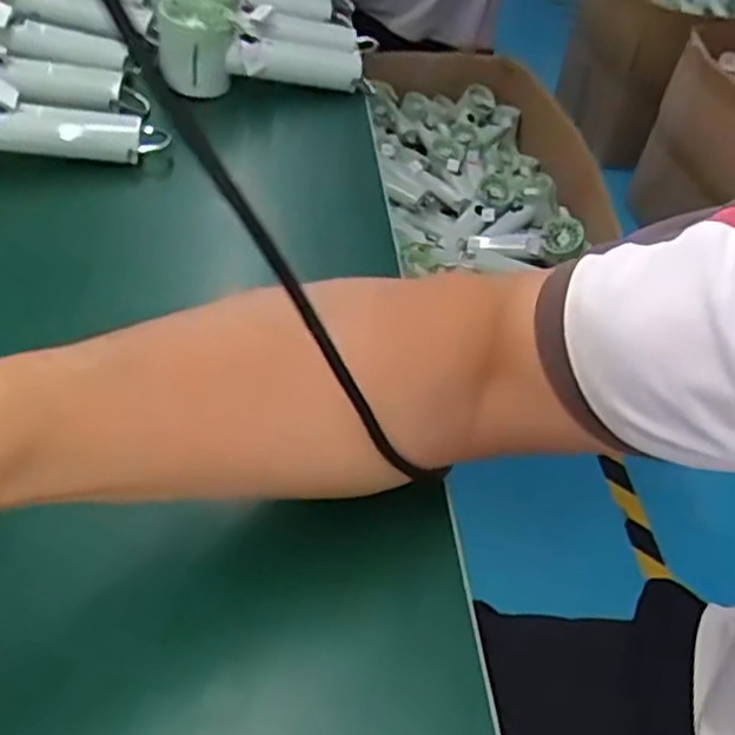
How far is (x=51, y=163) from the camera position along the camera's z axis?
1.950ft

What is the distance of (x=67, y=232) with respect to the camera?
2.140ft

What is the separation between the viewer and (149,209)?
627mm

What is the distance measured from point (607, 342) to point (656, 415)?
0.034m

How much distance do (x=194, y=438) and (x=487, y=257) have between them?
98.4 centimetres

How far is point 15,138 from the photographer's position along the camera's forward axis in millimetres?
561

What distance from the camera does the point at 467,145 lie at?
4.848 feet

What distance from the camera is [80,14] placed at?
723mm

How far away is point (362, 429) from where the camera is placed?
0.946 feet

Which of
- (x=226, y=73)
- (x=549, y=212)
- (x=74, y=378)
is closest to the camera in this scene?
(x=74, y=378)

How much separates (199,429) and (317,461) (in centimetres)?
5.5

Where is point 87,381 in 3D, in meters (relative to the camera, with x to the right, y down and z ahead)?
(-0.088, 0.005, 0.232)

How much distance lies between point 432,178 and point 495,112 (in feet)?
1.297

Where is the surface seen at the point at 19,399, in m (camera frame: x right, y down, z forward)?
(-0.103, 0.010, 0.220)

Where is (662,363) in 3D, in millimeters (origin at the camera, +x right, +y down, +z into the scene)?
(106, -1, 264)

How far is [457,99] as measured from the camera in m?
1.686

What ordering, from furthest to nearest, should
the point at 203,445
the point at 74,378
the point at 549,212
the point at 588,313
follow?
1. the point at 549,212
2. the point at 588,313
3. the point at 203,445
4. the point at 74,378

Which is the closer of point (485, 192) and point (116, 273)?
point (116, 273)

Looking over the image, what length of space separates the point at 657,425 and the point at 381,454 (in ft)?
0.358

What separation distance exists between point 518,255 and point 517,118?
580mm

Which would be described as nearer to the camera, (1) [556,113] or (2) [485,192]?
(2) [485,192]

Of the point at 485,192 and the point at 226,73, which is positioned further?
the point at 485,192

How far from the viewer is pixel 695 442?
0.905 ft
